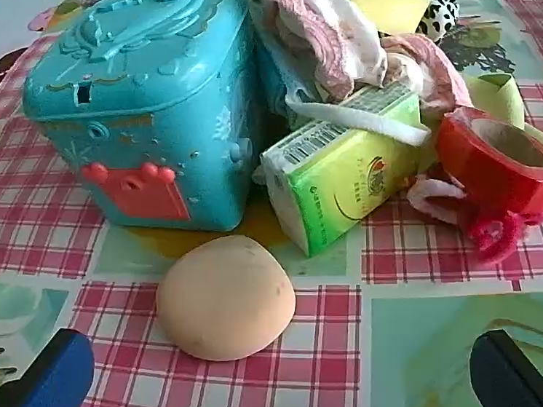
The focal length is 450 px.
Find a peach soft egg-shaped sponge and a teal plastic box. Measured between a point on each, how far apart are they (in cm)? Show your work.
Peach soft egg-shaped sponge: pixel (227, 308), depth ~ 15.1 cm
Teal plastic box: pixel (151, 121), depth ~ 13.4 cm
Difference in the image plane ~ 6.6 cm
Depth difference = 15.1 - 13.4 = 1.7 cm
Distance = sqrt(difference in the image plane**2 + depth difference**2) = sqrt(6.6**2 + 1.7**2) = 6.8 cm
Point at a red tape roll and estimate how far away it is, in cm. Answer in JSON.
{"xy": [500, 161], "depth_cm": 14.1}
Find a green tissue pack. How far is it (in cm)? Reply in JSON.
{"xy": [340, 179], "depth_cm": 15.6}
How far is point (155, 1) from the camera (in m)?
0.157
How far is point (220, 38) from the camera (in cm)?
14.1
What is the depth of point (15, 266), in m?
0.198
